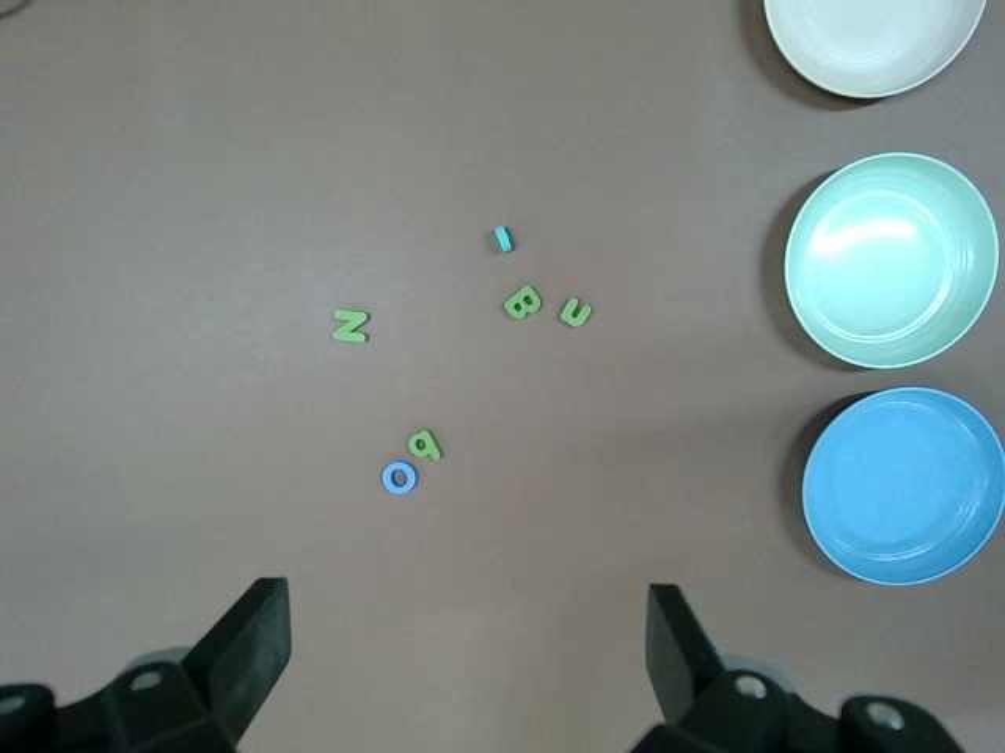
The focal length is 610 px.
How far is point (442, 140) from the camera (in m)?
0.58
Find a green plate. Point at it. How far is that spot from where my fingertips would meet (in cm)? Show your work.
Where the fingertips would meet: at (469, 613), depth ≈ 16.4 cm
Green plate: at (891, 254), depth ≈ 58.3 cm
Forward = object depth − fingertip depth = 58.3 − 16.4 = 41.9 cm
Right of the fingertips ≈ 38.1 cm
Down from the fingertips ≈ -18.6 cm
Total distance = √(forward² + right² + down²) = √(41.9² + 38.1² + (-18.6)²) = 59.6 cm
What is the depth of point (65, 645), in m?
0.63
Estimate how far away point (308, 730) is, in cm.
64.0
